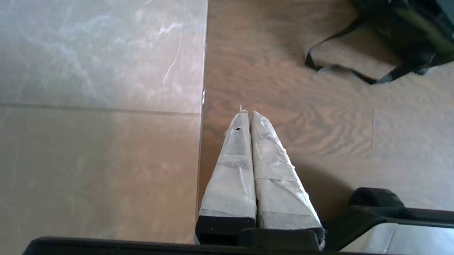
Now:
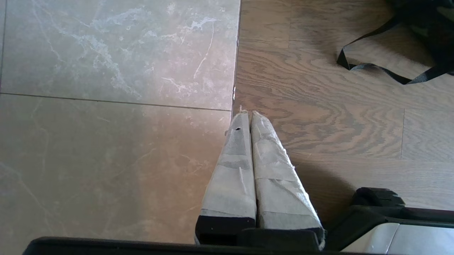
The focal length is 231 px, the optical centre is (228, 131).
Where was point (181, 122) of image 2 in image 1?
[151, 127]
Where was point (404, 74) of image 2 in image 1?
[371, 74]
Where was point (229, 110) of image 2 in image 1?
[198, 114]
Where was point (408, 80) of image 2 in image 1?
[375, 80]
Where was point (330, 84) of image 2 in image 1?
[298, 86]
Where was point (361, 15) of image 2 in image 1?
[328, 17]
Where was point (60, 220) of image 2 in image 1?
[32, 228]
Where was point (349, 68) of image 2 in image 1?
[317, 69]
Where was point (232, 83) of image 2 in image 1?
[201, 87]
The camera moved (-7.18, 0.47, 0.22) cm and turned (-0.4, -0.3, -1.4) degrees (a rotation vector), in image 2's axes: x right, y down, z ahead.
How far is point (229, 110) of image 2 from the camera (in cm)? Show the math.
Same point in image 1: (198, 114)
Lens distortion: small
Without the rotation = (198, 114) rotated by (0.4, 0.3, 1.4) degrees = (200, 112)
Shift in x = 200 - 229 = -29 px
Pixels from centre = 200 - 228 = -28 px
Depth = (focal length * move right - pixels from centre * move ahead) / shift = (231 * (-7.18) - (-28) * 0.22) / (-29) = (-1658.58 - (-6.16)) / (-29) = -1652.42 / (-29) = 57.0 cm
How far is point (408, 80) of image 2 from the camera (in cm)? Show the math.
Same point in image 1: (375, 80)
Lens distortion: small
Without the rotation = (375, 80) rotated by (0.4, 0.3, 1.4) degrees = (378, 82)
Shift in x = 378 - 408 = -30 px
Pixels from centre = 378 - 228 = 150 px
Depth = (focal length * move right - pixels from centre * move ahead) / shift = (231 * (-7.18) - 150 * 0.22) / (-30) = (-1658.58 - 33) / (-30) = -1691.58 / (-30) = 56.4 cm
